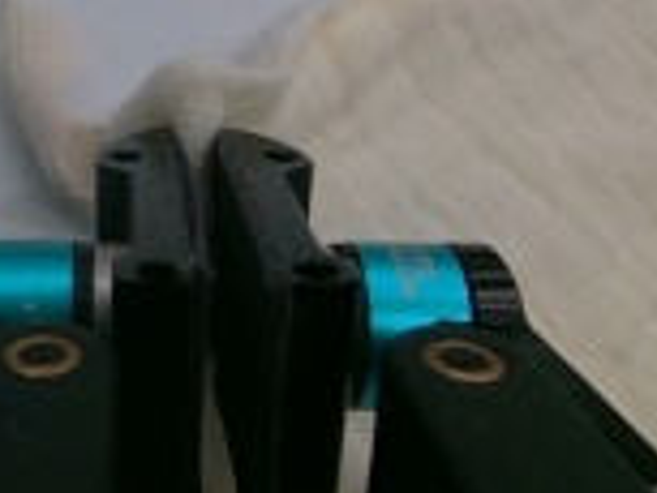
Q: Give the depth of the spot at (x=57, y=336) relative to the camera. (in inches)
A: 2.9 in
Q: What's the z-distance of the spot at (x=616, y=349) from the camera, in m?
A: 0.137 m
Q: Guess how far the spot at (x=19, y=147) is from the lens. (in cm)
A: 11.5 cm
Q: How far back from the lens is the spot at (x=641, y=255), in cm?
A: 14.5 cm
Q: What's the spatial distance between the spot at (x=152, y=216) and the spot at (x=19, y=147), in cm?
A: 3.8 cm
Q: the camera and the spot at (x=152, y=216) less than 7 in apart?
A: yes
